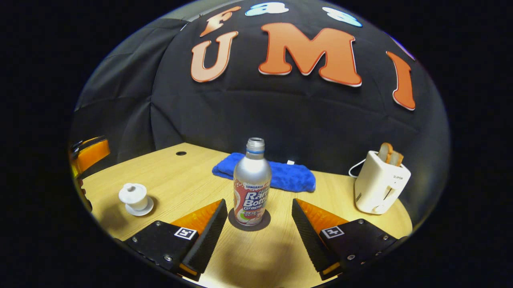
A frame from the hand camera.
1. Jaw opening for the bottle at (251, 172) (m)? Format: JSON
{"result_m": 0.052}
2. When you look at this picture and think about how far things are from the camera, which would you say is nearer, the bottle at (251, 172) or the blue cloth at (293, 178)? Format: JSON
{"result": "bottle"}
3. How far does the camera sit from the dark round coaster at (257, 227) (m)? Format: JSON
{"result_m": 0.215}
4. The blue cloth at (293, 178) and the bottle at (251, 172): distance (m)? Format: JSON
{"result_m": 0.251}
